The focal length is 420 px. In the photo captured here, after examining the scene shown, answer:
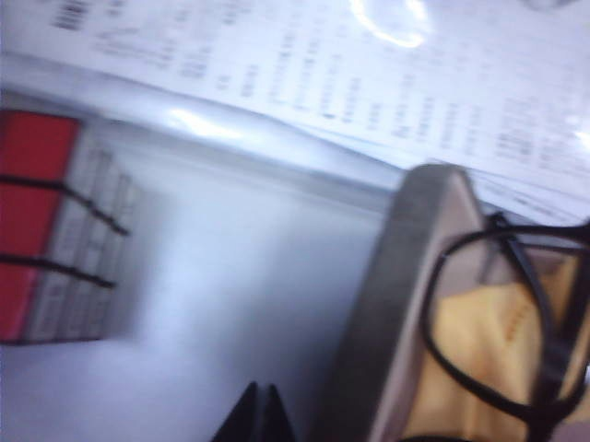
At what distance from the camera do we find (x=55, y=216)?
10.2cm

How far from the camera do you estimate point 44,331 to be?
4.03 inches

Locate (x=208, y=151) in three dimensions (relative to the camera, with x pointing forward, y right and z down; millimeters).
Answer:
(166, -37, -28)

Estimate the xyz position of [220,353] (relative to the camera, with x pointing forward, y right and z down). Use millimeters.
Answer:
(154, -30, 48)

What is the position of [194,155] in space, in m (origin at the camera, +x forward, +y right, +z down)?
(0.166, -0.043, -0.027)

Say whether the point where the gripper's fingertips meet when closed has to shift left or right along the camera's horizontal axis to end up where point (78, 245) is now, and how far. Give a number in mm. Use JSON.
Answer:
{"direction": "left", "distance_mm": 51}

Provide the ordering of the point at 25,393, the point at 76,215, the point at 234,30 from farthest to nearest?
the point at 234,30 > the point at 25,393 > the point at 76,215

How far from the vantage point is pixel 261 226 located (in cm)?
16.4

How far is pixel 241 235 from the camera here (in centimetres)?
16.3

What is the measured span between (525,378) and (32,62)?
0.211 m

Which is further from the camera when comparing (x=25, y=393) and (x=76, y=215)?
(x=25, y=393)

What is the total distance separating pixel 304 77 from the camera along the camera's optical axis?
6.68 inches

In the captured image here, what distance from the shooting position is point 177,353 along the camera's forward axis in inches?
5.98

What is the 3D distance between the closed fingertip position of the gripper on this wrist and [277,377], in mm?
62

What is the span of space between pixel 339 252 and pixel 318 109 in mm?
58

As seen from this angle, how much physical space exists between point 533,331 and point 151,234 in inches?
5.52

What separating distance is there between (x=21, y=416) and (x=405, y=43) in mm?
200

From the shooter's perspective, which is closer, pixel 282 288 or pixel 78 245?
pixel 78 245

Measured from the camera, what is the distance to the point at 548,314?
141mm

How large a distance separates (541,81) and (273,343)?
0.156 metres

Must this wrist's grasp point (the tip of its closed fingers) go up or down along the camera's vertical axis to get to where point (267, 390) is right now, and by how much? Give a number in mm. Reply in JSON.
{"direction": "down", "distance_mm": 24}

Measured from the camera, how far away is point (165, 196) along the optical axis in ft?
0.532

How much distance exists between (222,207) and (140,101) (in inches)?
2.04

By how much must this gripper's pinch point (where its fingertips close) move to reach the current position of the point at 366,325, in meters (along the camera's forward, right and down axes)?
(0.017, 0.026, -0.010)

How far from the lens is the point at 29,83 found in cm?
16.1

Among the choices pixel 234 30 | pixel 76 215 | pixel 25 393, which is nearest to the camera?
pixel 76 215
